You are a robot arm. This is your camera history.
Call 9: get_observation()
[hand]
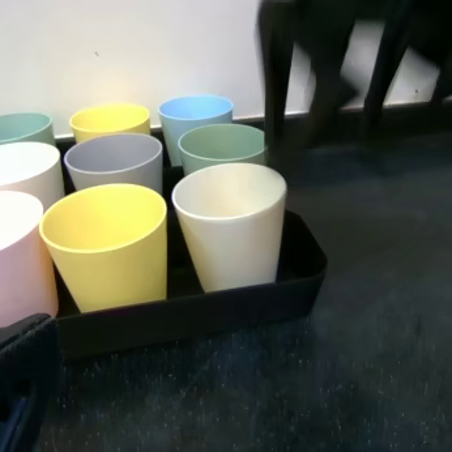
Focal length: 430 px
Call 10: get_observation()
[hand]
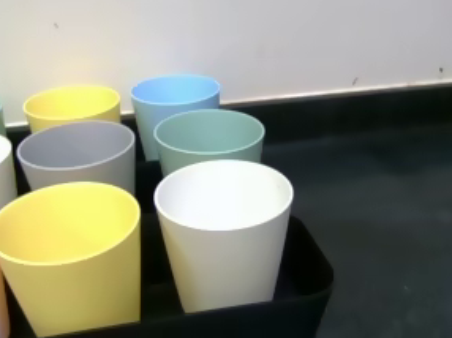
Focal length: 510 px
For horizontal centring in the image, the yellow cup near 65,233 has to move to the right.
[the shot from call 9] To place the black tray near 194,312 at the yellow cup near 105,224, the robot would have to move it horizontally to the left in the image.
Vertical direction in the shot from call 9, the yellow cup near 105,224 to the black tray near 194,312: down.
